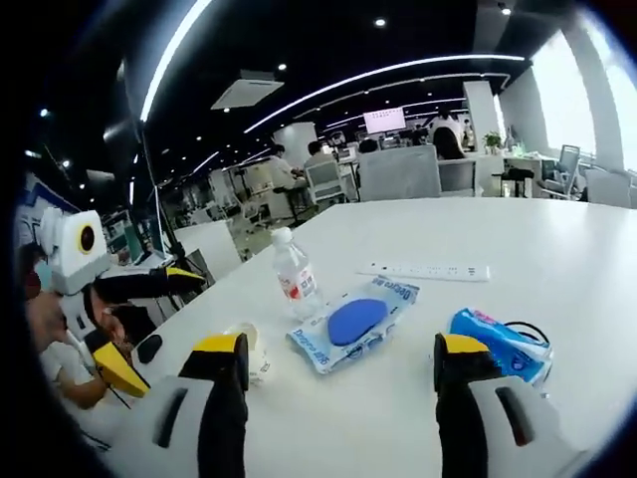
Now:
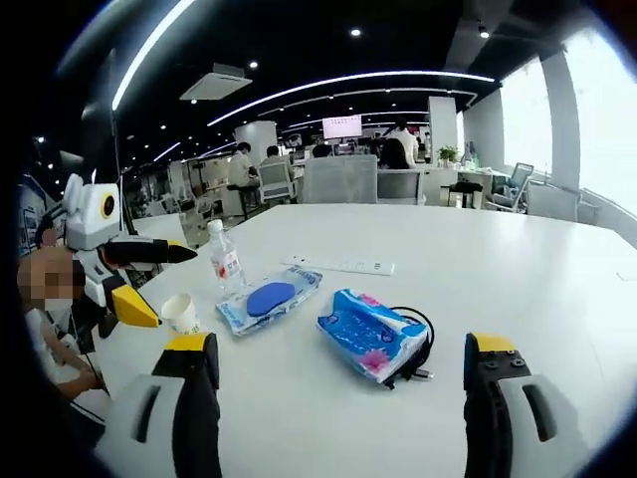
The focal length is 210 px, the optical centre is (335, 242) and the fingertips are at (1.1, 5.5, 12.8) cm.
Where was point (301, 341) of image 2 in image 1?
[406, 373]
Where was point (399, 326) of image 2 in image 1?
[539, 352]
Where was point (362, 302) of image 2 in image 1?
[488, 324]
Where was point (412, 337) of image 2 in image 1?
[548, 362]
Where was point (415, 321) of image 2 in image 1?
[533, 338]
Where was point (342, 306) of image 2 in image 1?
[464, 330]
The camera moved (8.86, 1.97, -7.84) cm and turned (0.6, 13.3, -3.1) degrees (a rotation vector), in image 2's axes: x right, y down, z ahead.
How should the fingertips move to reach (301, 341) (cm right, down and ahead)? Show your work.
In image 1: (406, 373)
Lens distortion: too large to triangulate
Depth: about 32.6 cm
Right of the camera: about -5.8 cm
Down from the camera: about 16.7 cm
Offset = (right, down, depth) - fingertips = (-5.8, 16.7, 32.6) - (1.1, 5.5, 12.8) = (-6.9, 11.2, 19.8) cm
Between the fingers? no
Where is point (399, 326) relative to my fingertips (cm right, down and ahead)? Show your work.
In image 1: (539, 352)
Lens distortion: too large to triangulate
Depth: about 24.4 cm
Right of the camera: about 8.2 cm
Down from the camera: about 10.6 cm
Offset = (right, down, depth) - fingertips = (8.2, 10.6, 24.4) - (1.1, 5.5, 12.8) = (7.1, 5.1, 11.6) cm
Between the fingers? no
